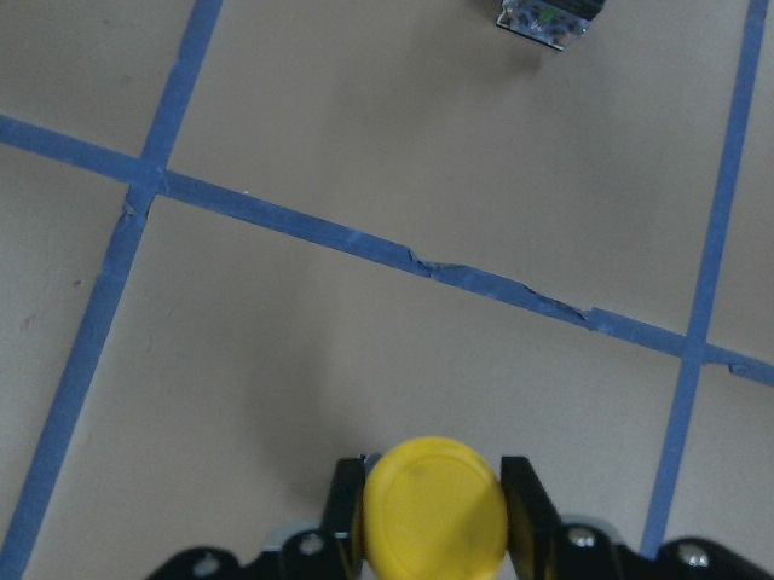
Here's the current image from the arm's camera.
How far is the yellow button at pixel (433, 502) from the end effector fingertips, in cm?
1.0
